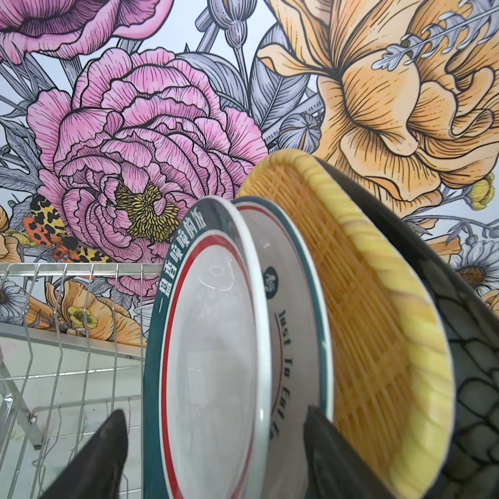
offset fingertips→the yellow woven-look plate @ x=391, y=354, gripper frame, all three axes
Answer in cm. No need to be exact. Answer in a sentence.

Go 6 centimetres right, 2 centimetres up and 1 centimetre forward.

